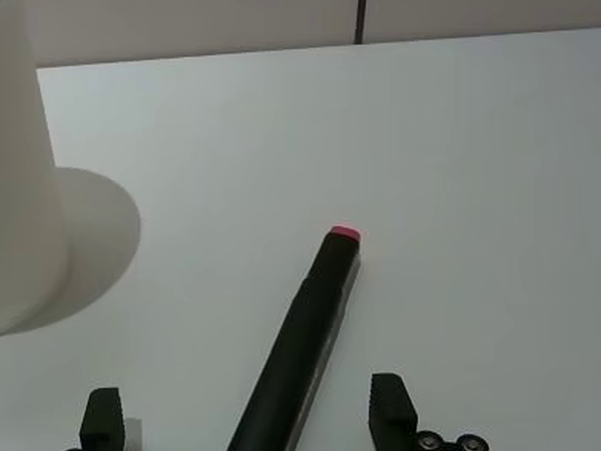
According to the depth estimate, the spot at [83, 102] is 31.8 centimetres from the camera.
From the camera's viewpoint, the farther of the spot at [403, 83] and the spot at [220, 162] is the spot at [403, 83].
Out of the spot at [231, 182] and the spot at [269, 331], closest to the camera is the spot at [269, 331].
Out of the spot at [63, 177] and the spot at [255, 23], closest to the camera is the spot at [63, 177].
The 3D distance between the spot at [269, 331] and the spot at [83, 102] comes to 18.2 centimetres.
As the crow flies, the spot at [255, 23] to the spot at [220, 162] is 11.2 centimetres.
